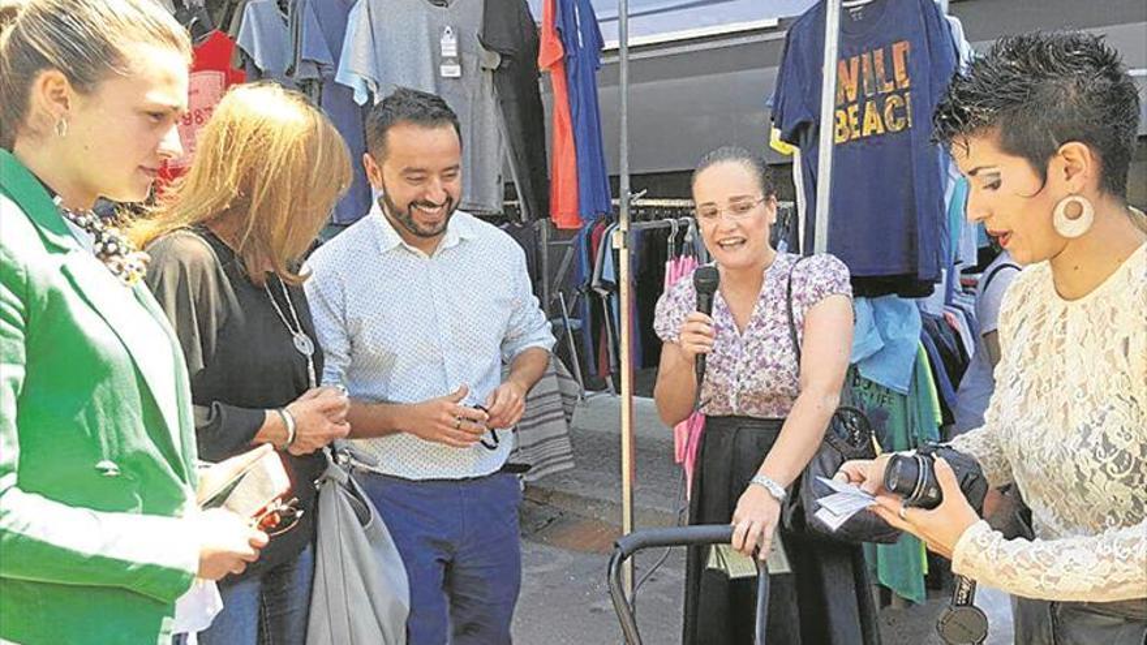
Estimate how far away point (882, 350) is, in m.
3.043
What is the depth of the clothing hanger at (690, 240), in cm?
491.8
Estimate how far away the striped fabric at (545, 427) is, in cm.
277.1
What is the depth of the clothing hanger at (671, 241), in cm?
524.2
